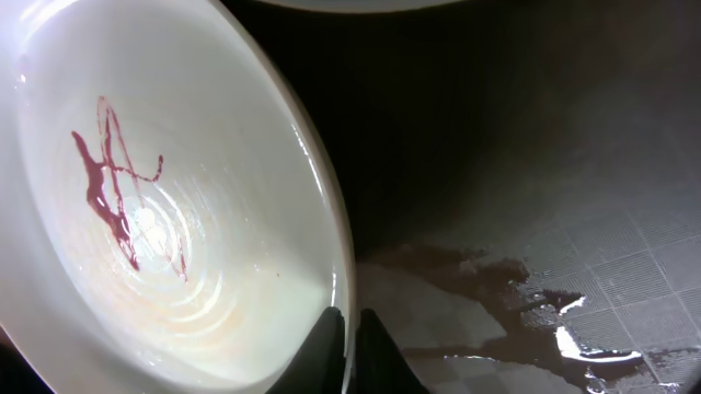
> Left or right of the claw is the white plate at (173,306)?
The white plate at (173,306)? left.
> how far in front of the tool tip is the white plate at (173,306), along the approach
3.7 cm more.
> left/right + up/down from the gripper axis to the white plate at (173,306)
Move 6.9 cm left and 2.8 cm down.
